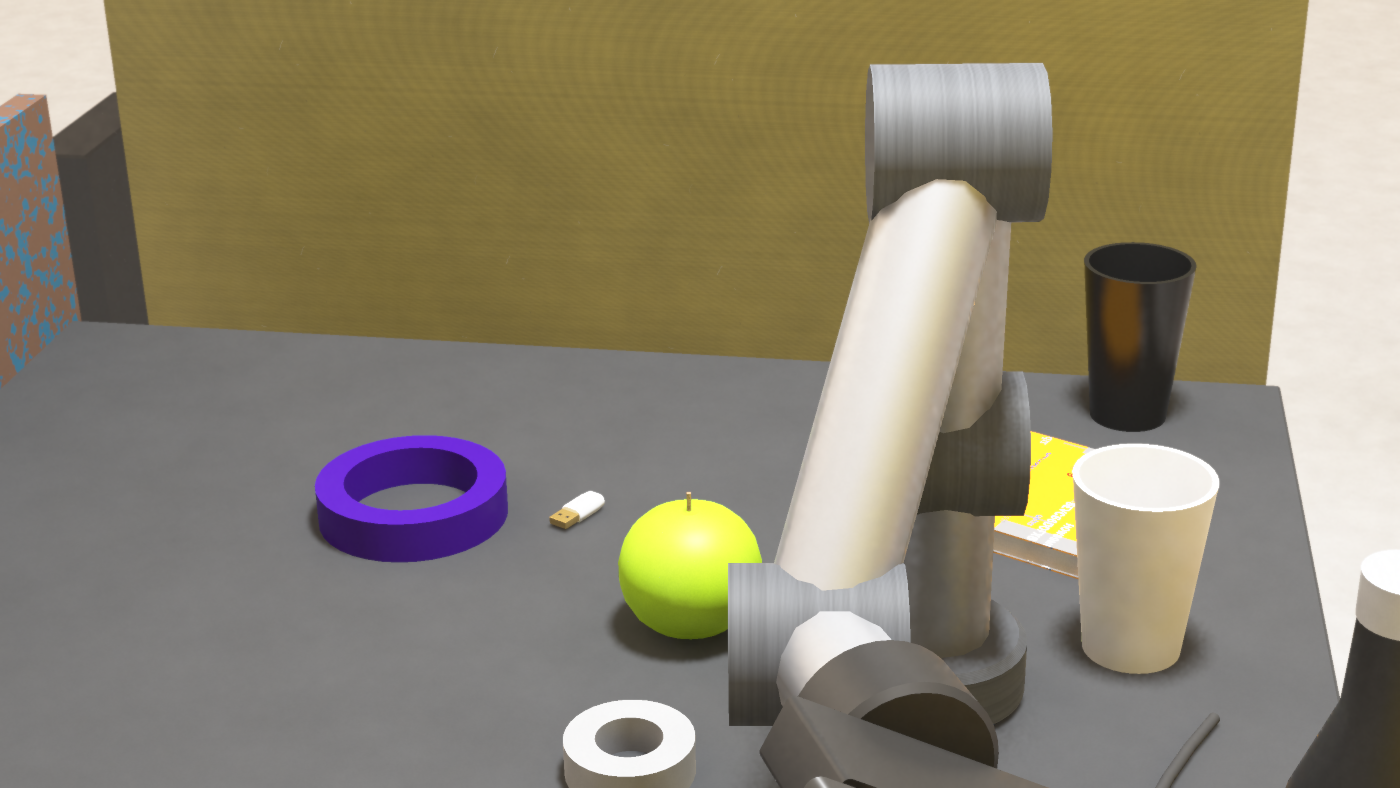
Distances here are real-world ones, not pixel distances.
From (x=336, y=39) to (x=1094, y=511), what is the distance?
0.745m

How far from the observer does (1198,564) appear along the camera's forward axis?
103.7cm

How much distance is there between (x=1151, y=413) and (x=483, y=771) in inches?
20.08

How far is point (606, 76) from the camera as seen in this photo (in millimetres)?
1502

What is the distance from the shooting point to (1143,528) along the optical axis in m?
1.009

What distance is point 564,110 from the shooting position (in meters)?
1.518

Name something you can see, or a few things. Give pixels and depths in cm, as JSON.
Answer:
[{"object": "plug", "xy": [577, 510], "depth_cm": 119.9}]

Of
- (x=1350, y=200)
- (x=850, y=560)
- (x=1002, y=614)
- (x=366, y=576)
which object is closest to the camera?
(x=850, y=560)

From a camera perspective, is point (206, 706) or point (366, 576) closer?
point (206, 706)

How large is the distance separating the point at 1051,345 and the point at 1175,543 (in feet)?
1.747

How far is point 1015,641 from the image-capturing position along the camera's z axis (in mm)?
1019

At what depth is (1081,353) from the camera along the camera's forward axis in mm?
1534

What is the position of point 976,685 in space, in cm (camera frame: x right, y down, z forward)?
(13.0, 13.7, 99.5)

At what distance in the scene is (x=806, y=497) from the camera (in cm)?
88.2

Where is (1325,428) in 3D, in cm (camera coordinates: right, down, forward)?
(91.4, 5.0, 308.8)

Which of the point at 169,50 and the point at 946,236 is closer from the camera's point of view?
the point at 946,236

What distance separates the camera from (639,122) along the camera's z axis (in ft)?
4.963

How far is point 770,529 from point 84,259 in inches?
92.20
